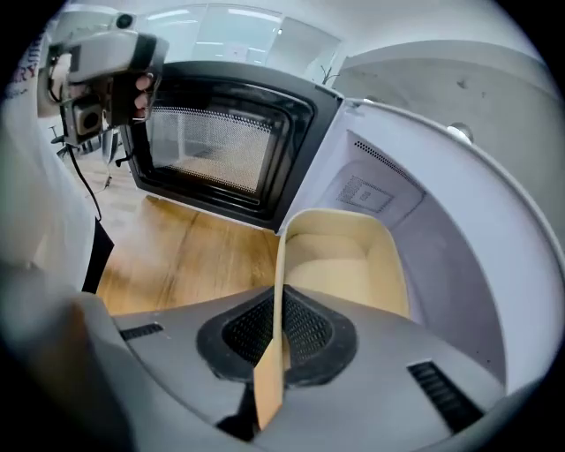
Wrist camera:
Query: Please report the distance between the lens and the spot at pixel column 379, row 136.
Result: About 8.0 centimetres from the camera.
Query: What is the distance between the camera and the spot at pixel column 181, row 114?
Result: I'd say 12.5 centimetres.
Query: From where this photo was taken, how far away is the spot at pixel column 252, row 229?
Result: Roughly 25.5 centimetres.
Query: The spot at pixel column 282, row 191 is how far from the camera?
Result: I'd estimate 19.0 centimetres.
